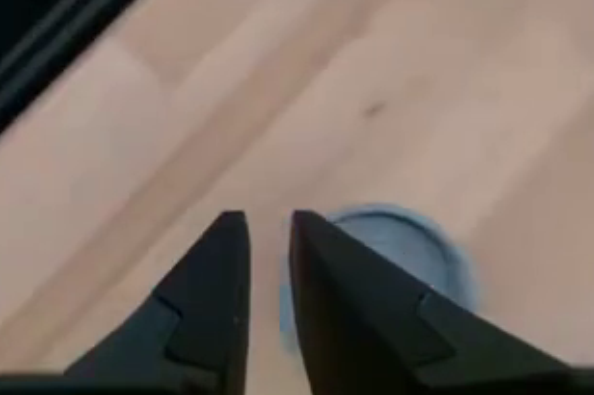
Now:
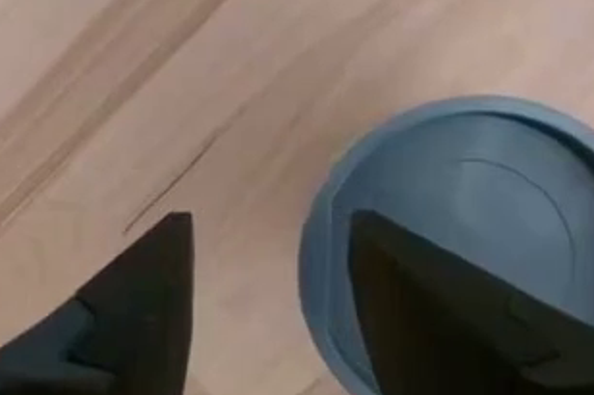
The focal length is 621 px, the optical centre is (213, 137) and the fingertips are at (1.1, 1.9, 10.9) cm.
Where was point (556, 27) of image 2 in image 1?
[432, 177]
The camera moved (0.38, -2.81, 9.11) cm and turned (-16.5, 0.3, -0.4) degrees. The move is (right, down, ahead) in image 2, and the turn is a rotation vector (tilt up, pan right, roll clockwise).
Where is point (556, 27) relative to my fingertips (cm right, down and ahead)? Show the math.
Same point in image 1: (432, 177)
Lens distortion: small
Corrected for the turn = (432, 177) rotated by (16.5, -0.3, 0.4) degrees = (434, -3)
Parallax in x = 434 - 556 = -122 px
Pixels from centre = 434 - 213 = 221 px
Depth = (focal length * move right - pixels from centre * move ahead) / parallax = (621 * 0.38 - 221 * 9.11) / (-122) = (235.98 - 2013.31) / (-122) = -1777.33 / (-122) = 14.6 cm
Right of the camera = (x - centre x) * depth / focal length = (556 - 213) * 14.6 / 621 = 8.1 cm
Down from the camera = (y - centre y) * depth / focal length = (27 - 137) * 14.6 / 621 = -2.6 cm
Offset = (right, down, depth) - fingertips = (8.1, -2.6, 14.6) - (1.1, 1.9, 10.9) = (7.0, -4.5, 3.7) cm
Is that point where the fingertips would close? no
